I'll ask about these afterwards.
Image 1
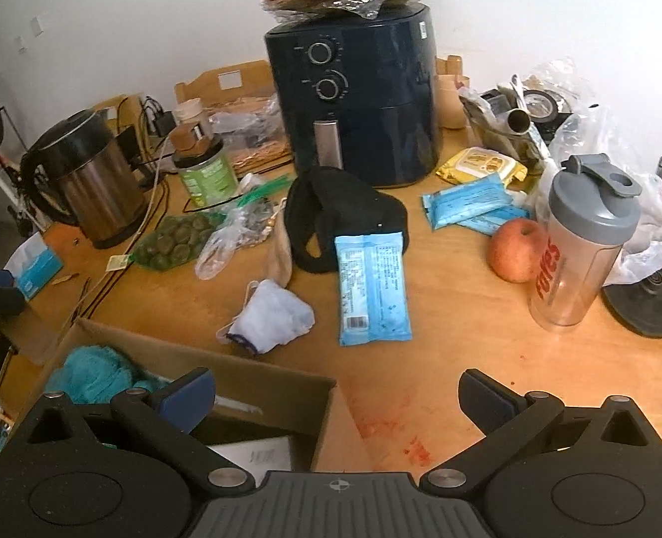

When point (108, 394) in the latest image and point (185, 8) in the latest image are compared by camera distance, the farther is point (185, 8) in the latest image.
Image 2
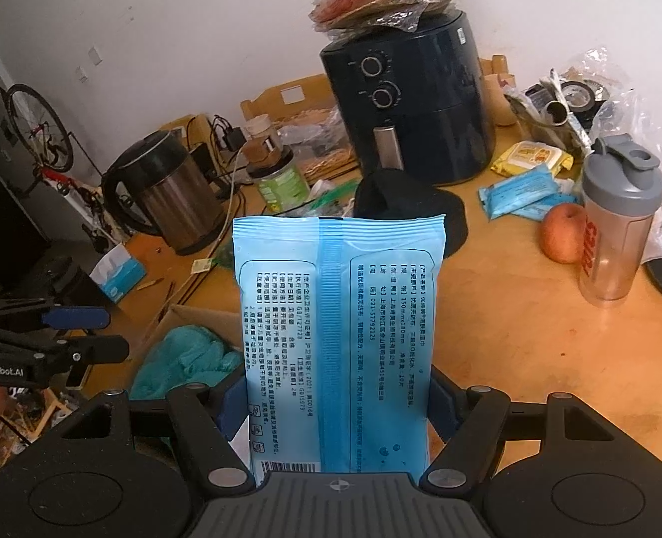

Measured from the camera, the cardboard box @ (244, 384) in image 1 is 22.9 centimeters away.
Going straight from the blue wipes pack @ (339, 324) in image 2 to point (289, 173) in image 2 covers 58.6 centimeters.
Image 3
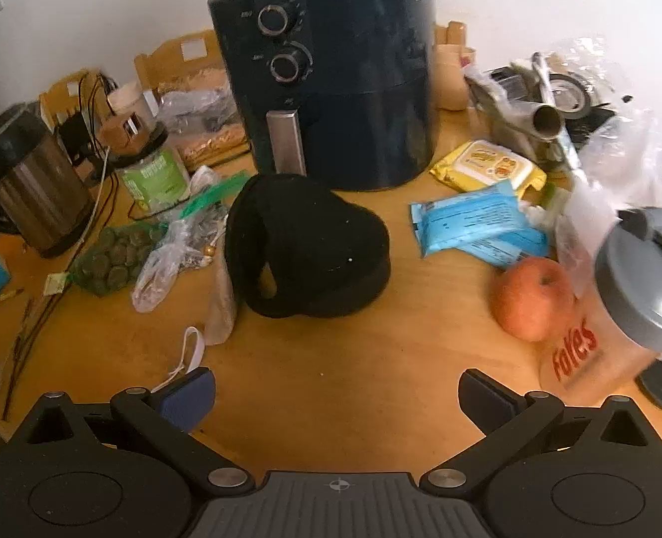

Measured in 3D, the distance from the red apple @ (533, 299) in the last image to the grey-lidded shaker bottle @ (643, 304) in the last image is 13.6 centimeters.
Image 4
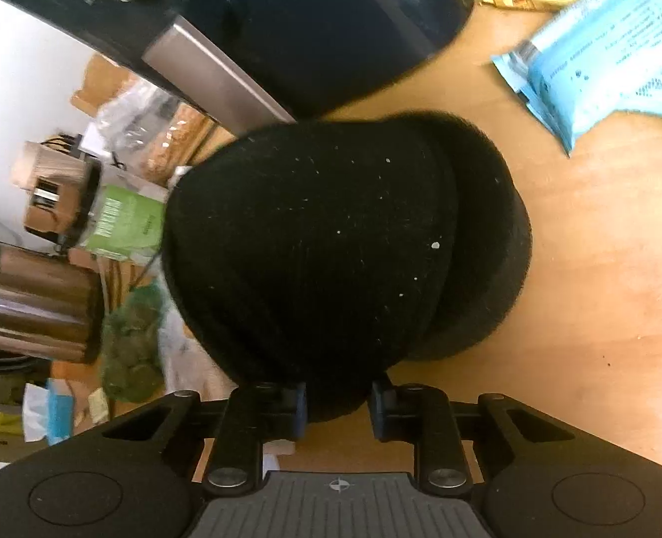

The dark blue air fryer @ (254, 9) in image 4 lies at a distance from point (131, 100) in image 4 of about 35.6 centimeters.
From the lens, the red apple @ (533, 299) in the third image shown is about 27.7 centimeters away.
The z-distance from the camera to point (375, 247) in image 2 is 12.2 centimeters.
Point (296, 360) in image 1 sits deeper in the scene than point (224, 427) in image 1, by 13.1 centimeters.
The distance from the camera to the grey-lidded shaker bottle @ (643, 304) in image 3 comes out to 14.2 centimeters.
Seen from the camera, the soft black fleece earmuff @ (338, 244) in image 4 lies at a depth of 12.5 centimeters.
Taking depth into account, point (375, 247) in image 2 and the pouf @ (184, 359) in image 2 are 22.9 centimeters apart.
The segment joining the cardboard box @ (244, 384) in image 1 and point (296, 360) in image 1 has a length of 17.3 centimeters.
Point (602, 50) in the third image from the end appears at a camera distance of 46.2 centimeters.
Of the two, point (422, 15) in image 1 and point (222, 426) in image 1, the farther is point (422, 15) in image 1.
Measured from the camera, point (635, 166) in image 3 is 27.3 centimeters away.
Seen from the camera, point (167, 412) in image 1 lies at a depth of 9.5 centimeters.
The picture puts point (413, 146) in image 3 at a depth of 41.8 centimeters.
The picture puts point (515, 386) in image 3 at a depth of 28.7 centimeters.
